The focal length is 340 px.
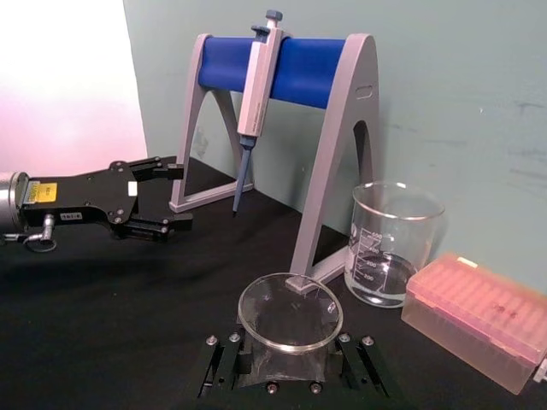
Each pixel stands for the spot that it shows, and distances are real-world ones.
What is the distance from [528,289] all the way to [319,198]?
0.222 m

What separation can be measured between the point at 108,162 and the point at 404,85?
35.82 inches

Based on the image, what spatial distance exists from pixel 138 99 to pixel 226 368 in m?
1.031

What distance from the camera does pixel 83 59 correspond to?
87.8cm

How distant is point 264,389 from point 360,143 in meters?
0.322

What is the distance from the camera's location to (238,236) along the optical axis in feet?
1.647

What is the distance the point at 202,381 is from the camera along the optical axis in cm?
12.2

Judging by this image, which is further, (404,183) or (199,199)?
(199,199)

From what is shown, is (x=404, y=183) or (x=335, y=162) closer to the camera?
(x=335, y=162)

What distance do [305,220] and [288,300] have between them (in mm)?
203

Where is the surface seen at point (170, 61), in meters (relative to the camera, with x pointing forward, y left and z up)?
(0.787, 0.237, 0.340)

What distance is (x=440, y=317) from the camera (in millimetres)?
320

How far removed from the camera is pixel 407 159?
15.91 inches

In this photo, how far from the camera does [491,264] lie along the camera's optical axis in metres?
0.363

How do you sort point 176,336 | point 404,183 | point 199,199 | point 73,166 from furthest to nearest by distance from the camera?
1. point 73,166
2. point 199,199
3. point 404,183
4. point 176,336

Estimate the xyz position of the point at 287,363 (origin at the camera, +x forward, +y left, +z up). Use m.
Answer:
(0.135, -0.007, -0.064)

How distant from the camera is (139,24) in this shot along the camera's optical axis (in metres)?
0.852

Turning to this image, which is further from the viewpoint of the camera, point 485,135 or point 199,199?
point 199,199

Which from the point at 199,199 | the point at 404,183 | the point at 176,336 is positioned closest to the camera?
the point at 176,336

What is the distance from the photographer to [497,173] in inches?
13.16

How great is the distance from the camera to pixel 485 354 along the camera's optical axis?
0.967 feet

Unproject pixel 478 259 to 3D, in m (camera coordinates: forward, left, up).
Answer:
(0.373, -0.231, -0.060)

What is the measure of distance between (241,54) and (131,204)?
243 millimetres
